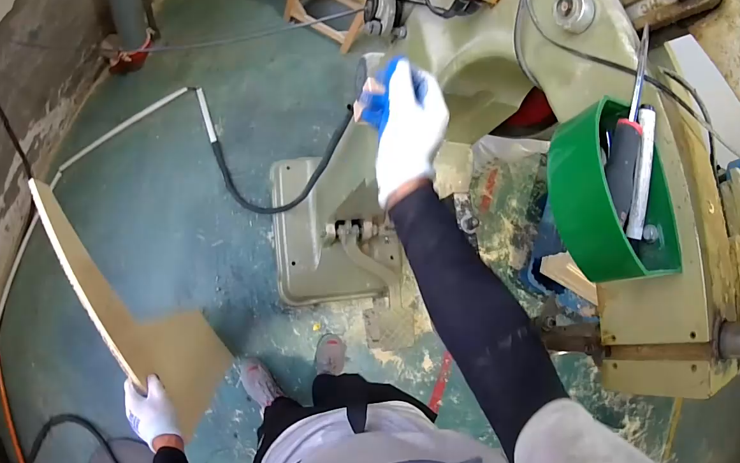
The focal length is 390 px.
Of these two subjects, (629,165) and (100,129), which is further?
(100,129)

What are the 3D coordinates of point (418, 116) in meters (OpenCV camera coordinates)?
(0.046, -0.113, 0.370)

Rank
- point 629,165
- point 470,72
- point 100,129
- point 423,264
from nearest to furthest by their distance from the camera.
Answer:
point 629,165 < point 423,264 < point 470,72 < point 100,129

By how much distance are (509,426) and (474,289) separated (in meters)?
0.136

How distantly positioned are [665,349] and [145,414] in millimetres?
667

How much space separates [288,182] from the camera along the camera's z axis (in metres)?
1.386

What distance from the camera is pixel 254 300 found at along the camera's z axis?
1.340 m

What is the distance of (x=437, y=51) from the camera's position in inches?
21.83

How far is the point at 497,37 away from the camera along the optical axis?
42.7 cm

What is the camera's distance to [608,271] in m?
0.248

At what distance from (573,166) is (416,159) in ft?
0.502

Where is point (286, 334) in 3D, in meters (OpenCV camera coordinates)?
(-0.311, 0.373, 1.384)

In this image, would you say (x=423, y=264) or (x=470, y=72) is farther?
(x=470, y=72)

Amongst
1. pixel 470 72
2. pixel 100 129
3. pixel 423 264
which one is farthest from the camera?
pixel 100 129

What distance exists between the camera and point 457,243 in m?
0.363

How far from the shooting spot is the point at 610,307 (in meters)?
0.307

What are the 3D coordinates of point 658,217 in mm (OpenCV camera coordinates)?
(233, -17, 255)

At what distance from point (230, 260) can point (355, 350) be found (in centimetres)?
57.7

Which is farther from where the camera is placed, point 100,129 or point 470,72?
point 100,129

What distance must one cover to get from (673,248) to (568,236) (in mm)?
95

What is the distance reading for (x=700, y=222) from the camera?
0.226 meters

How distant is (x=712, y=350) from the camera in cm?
20.9

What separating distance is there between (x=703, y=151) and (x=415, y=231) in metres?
0.302
